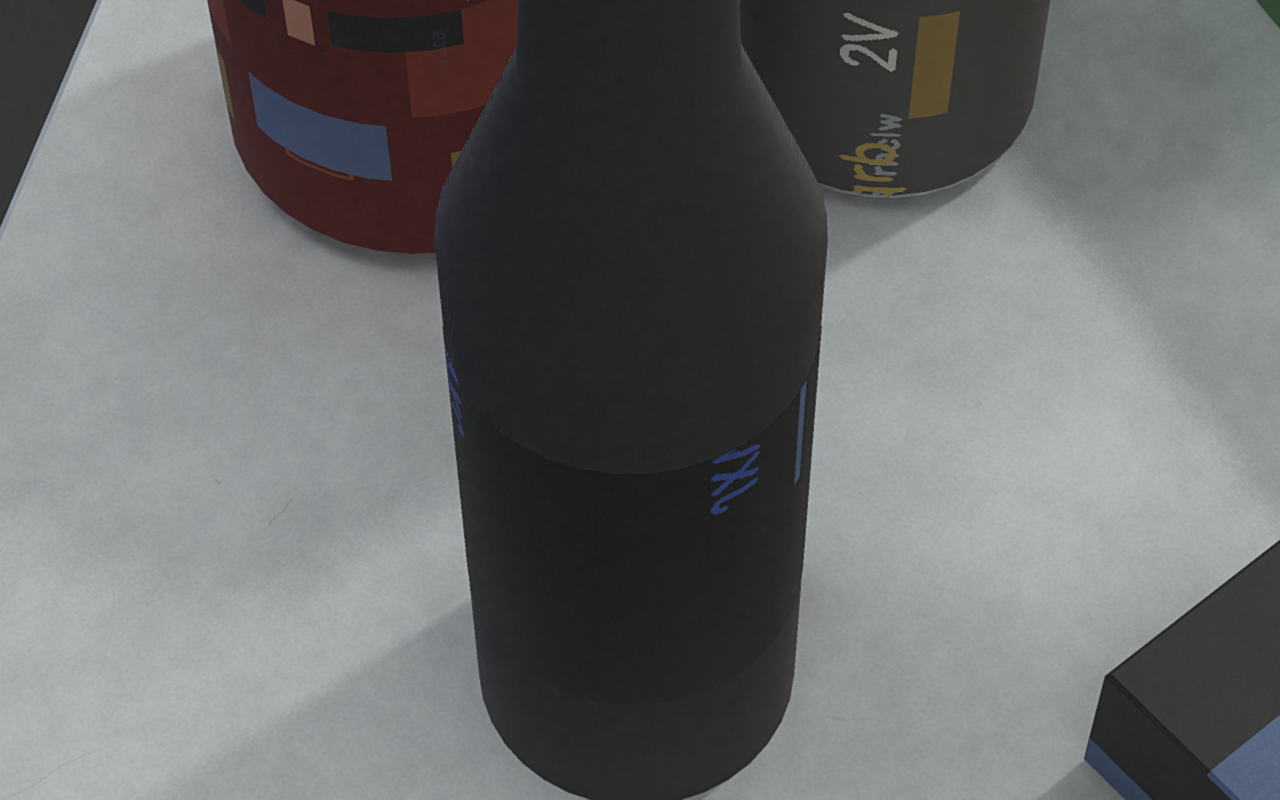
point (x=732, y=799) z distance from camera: 565 millimetres.
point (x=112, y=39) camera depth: 667 millimetres.
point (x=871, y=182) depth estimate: 632 millimetres.
